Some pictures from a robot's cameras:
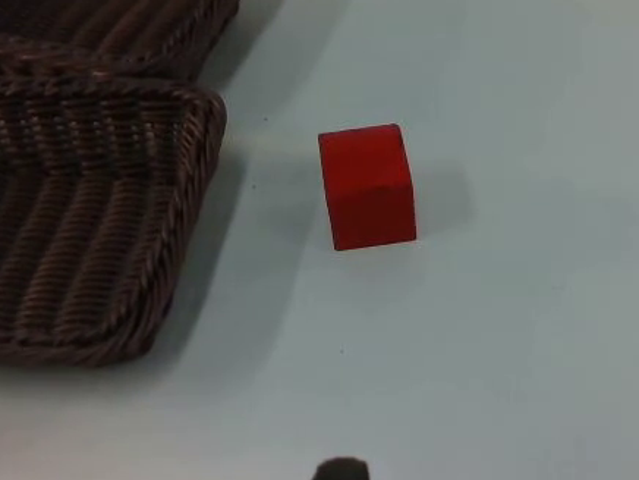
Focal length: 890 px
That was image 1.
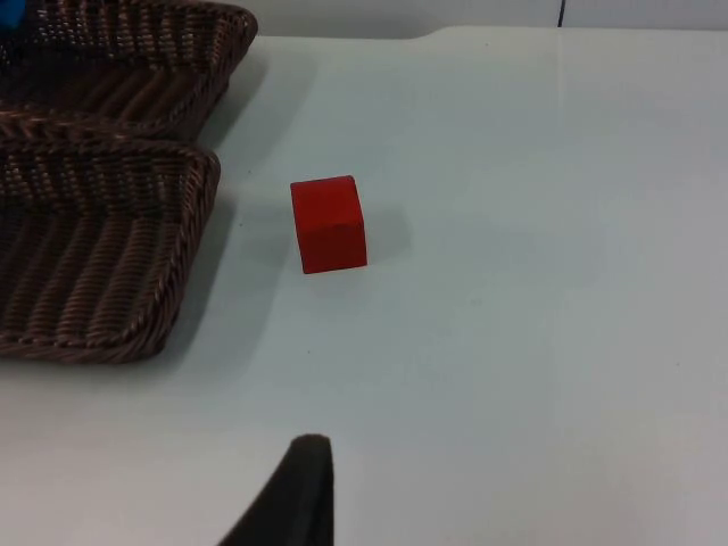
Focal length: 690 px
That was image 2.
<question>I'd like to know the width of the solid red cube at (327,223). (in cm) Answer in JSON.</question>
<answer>{"result_cm": 5}</answer>
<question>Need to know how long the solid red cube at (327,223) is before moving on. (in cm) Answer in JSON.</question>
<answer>{"result_cm": 7}</answer>
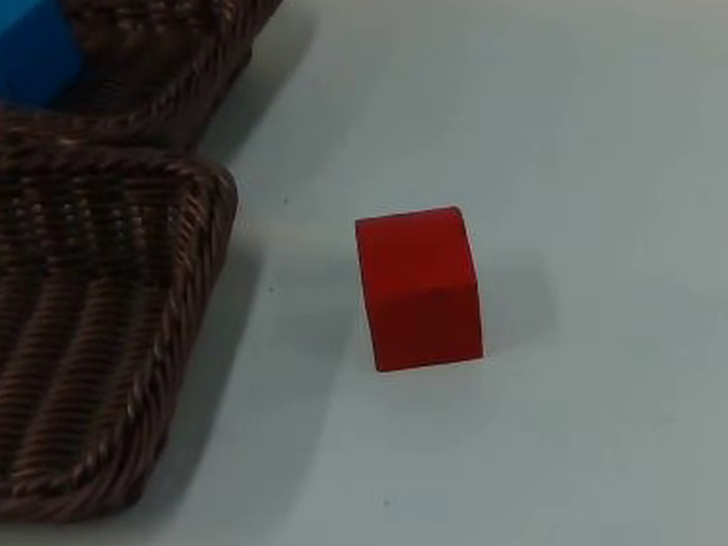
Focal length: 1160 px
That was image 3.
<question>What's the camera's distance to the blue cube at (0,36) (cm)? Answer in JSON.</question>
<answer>{"result_cm": 59}</answer>
